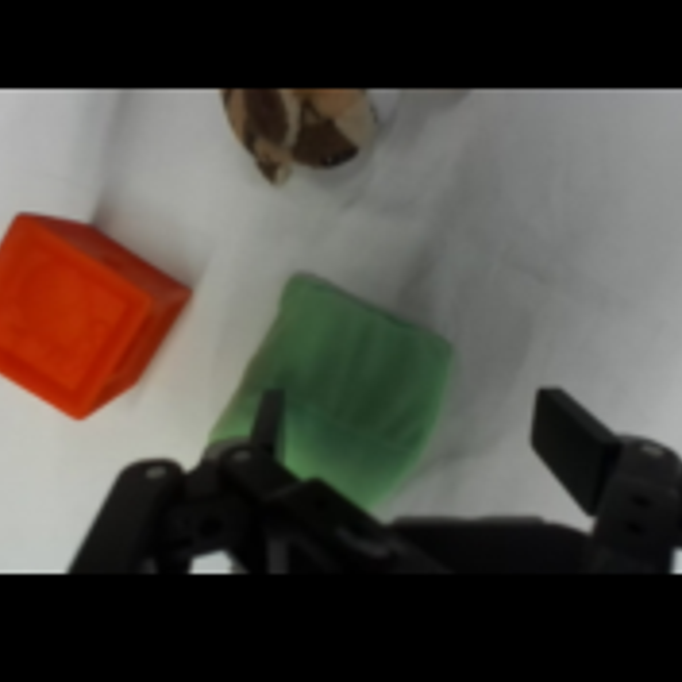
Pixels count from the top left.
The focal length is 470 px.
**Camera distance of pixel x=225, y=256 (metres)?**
0.207

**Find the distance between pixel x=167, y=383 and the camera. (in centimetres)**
21.5

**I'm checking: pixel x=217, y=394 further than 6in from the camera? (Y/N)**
Y.

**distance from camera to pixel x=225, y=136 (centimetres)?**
20.0

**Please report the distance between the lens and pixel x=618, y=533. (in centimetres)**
7.8

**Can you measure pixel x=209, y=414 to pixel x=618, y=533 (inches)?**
6.9

